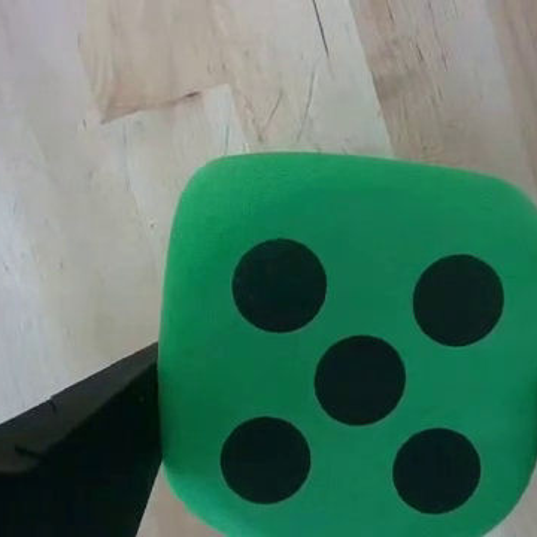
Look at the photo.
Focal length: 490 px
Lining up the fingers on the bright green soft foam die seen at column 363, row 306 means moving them 0 centimetres right and 2 centimetres up.
